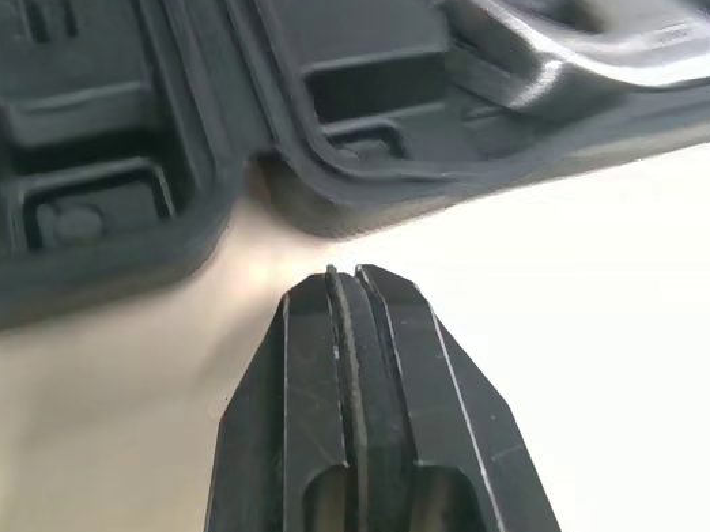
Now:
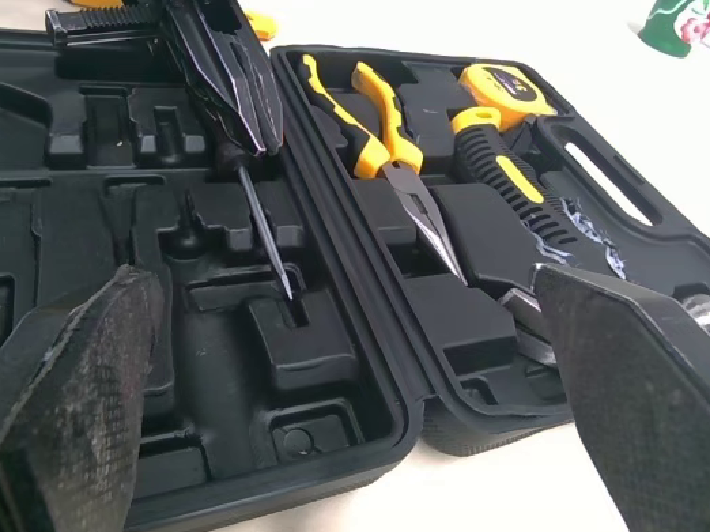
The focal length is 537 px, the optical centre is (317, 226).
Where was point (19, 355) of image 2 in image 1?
on the gripper
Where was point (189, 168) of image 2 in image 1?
out of view
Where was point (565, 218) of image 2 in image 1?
out of view
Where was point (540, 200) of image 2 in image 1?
out of view
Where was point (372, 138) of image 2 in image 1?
out of view
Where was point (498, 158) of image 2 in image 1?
out of view
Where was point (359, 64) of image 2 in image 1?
out of view
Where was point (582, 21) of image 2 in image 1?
out of view
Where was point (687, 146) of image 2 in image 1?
out of view
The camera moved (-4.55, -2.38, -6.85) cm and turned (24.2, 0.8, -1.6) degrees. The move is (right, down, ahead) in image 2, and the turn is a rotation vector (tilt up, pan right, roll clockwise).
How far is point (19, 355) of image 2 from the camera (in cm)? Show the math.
Same point in image 1: it moves with the camera, so can't triangulate
Depth by eye ≈ 6.3 cm
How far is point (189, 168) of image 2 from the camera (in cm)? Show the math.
Same point in image 1: out of view, so can't triangulate
Depth by eye ≈ 23.8 cm
